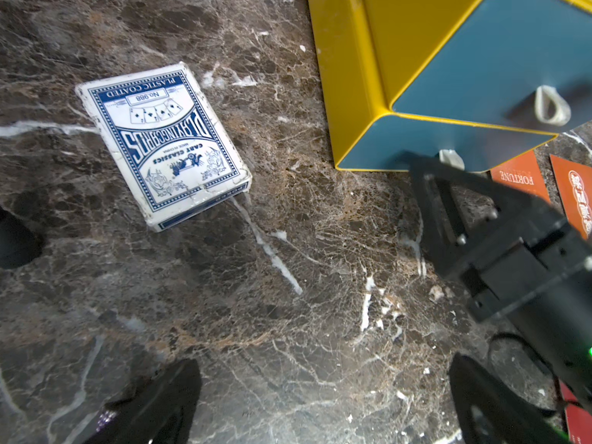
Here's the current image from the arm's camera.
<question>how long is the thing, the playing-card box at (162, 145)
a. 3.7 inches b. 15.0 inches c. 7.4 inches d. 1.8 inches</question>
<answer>a. 3.7 inches</answer>
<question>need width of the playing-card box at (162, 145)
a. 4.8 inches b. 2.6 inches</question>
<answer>b. 2.6 inches</answer>
